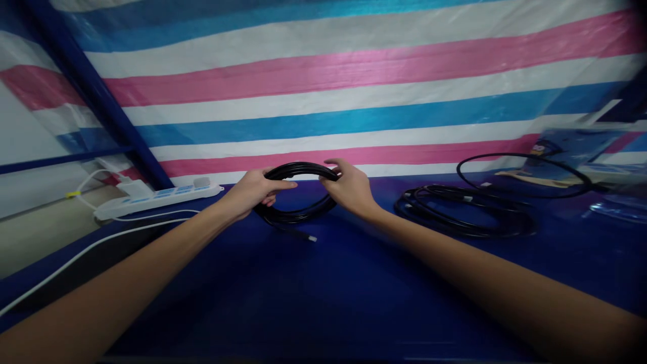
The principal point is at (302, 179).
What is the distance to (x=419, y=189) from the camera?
0.323 m

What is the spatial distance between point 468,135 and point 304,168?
46.2cm

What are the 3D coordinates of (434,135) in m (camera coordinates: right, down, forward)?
(0.337, -0.151, 0.407)

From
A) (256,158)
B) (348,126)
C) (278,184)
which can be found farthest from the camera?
(256,158)

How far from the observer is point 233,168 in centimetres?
50.5

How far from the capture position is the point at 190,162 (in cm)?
49.1

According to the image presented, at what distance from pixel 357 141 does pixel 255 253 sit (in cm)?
41.8

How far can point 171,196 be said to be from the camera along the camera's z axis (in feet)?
1.238

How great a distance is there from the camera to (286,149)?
46.7 cm

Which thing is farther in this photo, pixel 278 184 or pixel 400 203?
pixel 400 203

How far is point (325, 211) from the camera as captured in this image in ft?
0.975

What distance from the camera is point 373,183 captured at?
0.551 metres

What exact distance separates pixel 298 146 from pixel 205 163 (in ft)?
0.977

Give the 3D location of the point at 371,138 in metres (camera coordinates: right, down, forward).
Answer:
(0.188, -0.153, 0.434)

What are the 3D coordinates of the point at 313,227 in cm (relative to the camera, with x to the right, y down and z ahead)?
(1.9, 10.6, 27.5)

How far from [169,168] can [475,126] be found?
857 millimetres

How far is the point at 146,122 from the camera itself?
0.413 metres

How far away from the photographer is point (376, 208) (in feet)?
0.701

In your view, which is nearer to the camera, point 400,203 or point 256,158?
point 400,203

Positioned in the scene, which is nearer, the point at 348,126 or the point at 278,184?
the point at 278,184

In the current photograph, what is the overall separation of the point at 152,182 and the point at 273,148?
0.377 meters

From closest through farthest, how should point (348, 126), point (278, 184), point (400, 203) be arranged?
point (278, 184) → point (400, 203) → point (348, 126)

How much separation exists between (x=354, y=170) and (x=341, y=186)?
0.036 m
